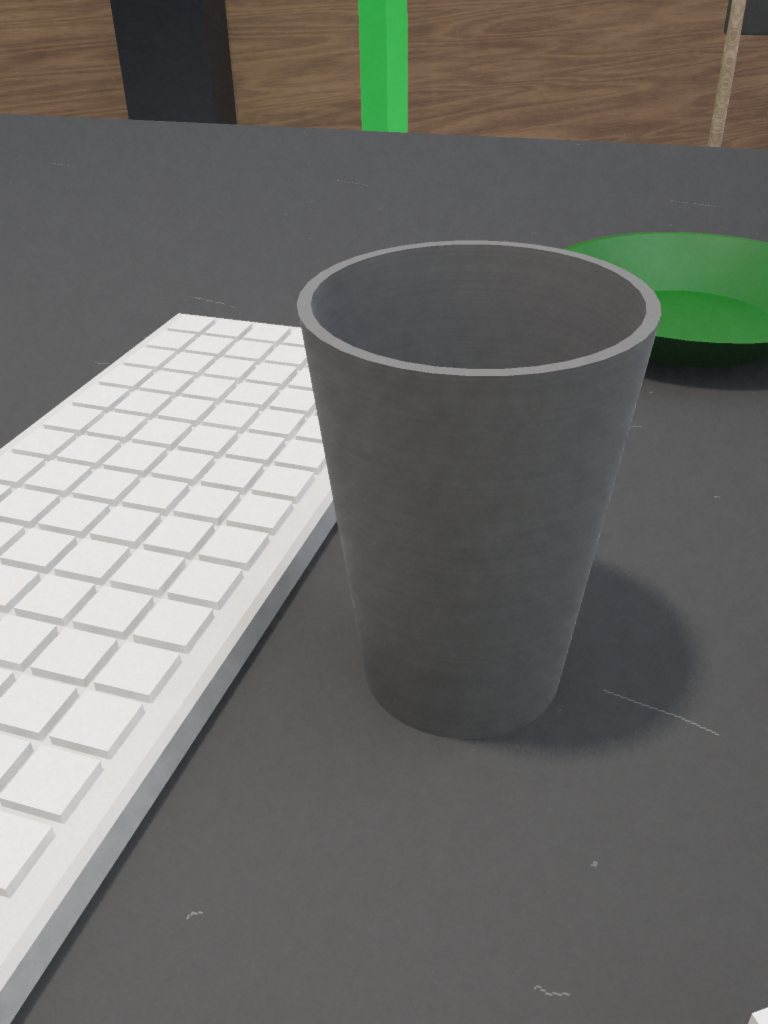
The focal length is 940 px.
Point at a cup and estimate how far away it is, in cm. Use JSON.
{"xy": [472, 461], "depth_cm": 18.5}
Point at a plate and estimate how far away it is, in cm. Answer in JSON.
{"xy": [698, 293], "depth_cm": 48.7}
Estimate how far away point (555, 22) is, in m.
2.919
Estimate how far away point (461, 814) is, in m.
0.223
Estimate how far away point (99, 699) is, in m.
0.233
